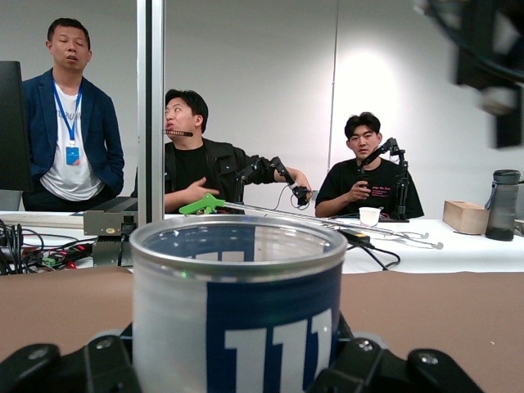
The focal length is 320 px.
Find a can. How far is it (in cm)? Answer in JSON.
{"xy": [237, 295], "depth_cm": 9.7}
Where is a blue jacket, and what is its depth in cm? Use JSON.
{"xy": [101, 135], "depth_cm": 162.0}
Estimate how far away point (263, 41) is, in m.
3.494
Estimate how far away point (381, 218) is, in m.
1.347
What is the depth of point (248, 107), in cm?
358.3
